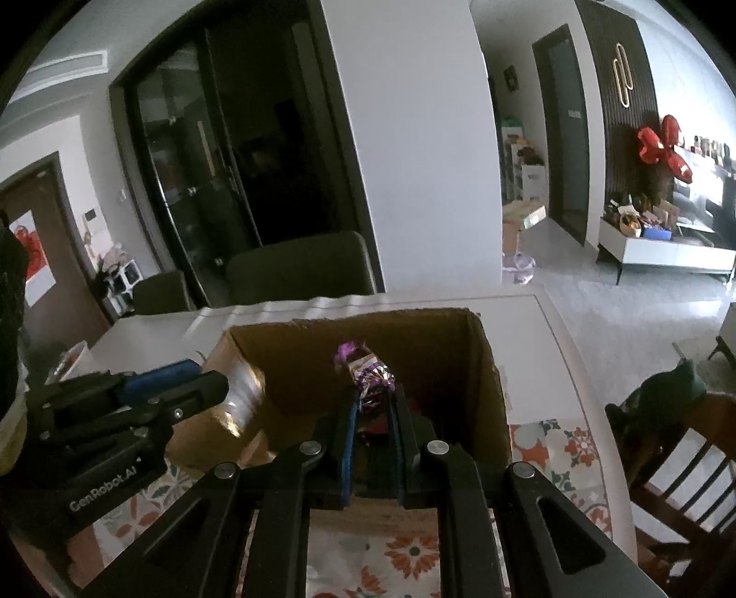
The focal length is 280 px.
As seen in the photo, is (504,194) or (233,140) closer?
(233,140)

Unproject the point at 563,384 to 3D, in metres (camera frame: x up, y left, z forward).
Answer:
(-0.086, -0.244, 0.296)

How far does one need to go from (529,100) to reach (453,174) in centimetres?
273.9

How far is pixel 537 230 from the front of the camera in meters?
2.458

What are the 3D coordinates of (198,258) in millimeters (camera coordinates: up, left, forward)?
(397, 1191, 1657)

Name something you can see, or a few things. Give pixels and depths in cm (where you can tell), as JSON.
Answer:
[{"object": "cardboard box", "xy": [414, 350], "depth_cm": 24.3}, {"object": "wooden chair", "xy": [681, 469]}, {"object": "table", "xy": [152, 331], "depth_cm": 65.4}]

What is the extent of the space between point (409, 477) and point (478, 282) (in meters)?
1.406

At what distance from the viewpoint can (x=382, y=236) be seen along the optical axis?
1.280m

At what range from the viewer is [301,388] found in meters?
0.295

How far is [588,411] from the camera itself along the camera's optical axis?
252 mm

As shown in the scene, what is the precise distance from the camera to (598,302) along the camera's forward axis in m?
1.414

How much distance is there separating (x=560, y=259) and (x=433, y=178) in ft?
5.091

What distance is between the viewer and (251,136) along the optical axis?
1.181 metres

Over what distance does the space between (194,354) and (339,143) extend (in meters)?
1.085

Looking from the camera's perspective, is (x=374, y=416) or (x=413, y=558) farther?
(x=413, y=558)

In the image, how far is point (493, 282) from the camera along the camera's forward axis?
1.338 m

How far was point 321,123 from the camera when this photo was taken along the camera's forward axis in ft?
3.686
